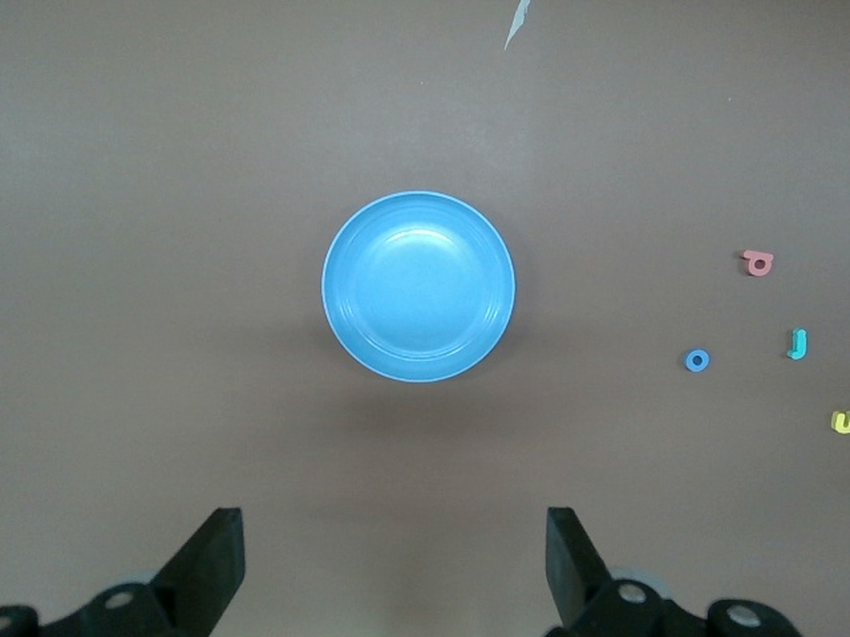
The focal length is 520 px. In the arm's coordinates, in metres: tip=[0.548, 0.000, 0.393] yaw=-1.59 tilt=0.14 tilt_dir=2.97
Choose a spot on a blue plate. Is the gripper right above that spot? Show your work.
Blue plate: pixel (417, 278)
Spot straight below the gripper: (426, 301)
Gap right in the image ≈ -0.009 m
Gap up in the image ≈ 0.025 m
Image right, in the arm's axes = (cos(yaw), sin(yaw)) = (cos(-1.59), sin(-1.59)) = (-0.019, -1.000)
Image up, in the arm's axes = (-sin(yaw), cos(yaw)) = (1.000, -0.019)
Move = gap right × image right + gap up × image up = -0.009 × (-0.019, -1.000) + 0.025 × (1.000, -0.019) = (0.025, 0.009) m
New position = tip + move = (0.548, 0.000) + (0.025, 0.009) = (0.573, 0.009) m
Length of the move = √(0.025² + 0.009²) = 0.027 m
Lined up (within 0.02 m)? 0.027 ≥ 0.02, so no
